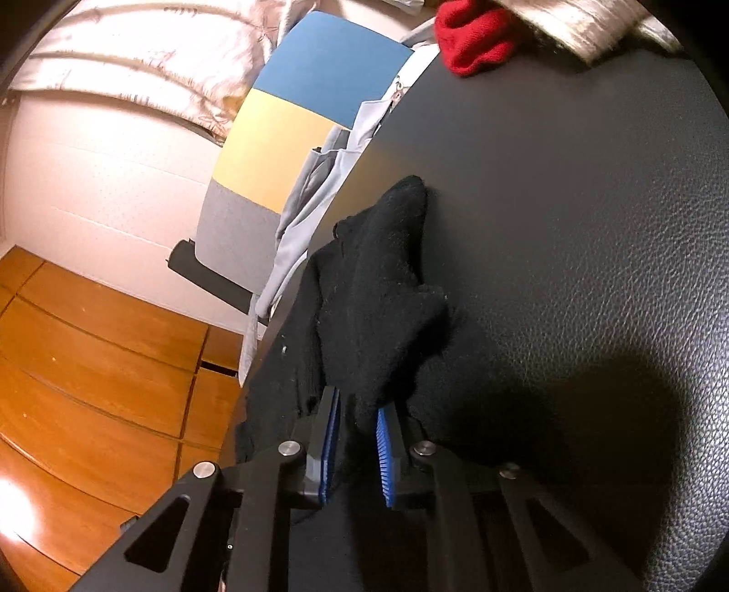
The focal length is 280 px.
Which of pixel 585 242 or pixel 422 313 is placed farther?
pixel 422 313

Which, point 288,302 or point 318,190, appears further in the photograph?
point 318,190

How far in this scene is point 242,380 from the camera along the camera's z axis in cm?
83.1

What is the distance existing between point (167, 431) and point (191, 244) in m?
0.86

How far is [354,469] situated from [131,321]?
5.363 ft

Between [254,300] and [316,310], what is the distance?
93.1 cm

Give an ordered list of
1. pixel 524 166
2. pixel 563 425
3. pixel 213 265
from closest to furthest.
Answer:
1. pixel 563 425
2. pixel 524 166
3. pixel 213 265

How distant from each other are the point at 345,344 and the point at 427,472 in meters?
0.13

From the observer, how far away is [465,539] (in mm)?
44

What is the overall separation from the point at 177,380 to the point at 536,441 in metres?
1.46

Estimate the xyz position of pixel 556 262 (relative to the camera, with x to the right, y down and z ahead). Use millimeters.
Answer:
(71, -20, 82)

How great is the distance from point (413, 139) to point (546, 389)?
246 millimetres

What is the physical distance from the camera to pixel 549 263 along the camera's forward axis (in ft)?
0.28

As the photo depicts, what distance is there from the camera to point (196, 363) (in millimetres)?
1269

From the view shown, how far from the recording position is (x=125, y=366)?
101.1 centimetres

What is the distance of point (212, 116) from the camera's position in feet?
2.53

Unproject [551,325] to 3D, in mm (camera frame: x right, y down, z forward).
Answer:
(64, 2, 79)

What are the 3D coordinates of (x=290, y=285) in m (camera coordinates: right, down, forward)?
(-0.121, -0.057, 0.477)

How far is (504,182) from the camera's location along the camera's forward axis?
115mm

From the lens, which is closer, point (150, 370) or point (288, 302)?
point (288, 302)

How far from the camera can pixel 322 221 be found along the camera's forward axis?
41.4 cm

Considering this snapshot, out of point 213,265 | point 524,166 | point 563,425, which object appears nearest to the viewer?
point 563,425

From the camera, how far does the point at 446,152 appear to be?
169 mm
